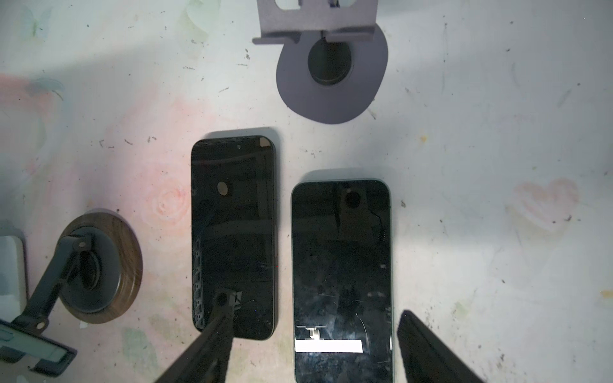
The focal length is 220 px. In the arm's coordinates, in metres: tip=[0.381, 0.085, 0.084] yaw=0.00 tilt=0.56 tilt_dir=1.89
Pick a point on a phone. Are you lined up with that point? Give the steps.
Phone: pixel (233, 164)
Spot straight below the gripper: (327, 278)
Gap right in the image ≈ -0.075 m
Gap up in the image ≈ 0.080 m
Image right, in the arm's axes = (cos(yaw), sin(yaw)) = (cos(0.00), sin(0.00)) = (1.000, 0.000)
Image up, in the arm's axes = (-sin(yaw), cos(yaw)) = (0.000, 1.000)
Move = gap right * image right + gap up * image up = -0.075 * (1.000, 0.000) + 0.080 * (0.000, 1.000) = (-0.075, 0.080) m
Goal = tip + move = (0.381, 0.085) + (-0.075, 0.080) = (0.306, 0.165) m
Length of the move = sqrt((-0.075)^2 + 0.080^2) = 0.110 m
Lined up (within 0.02 m)? 0.110 >= 0.02, so no
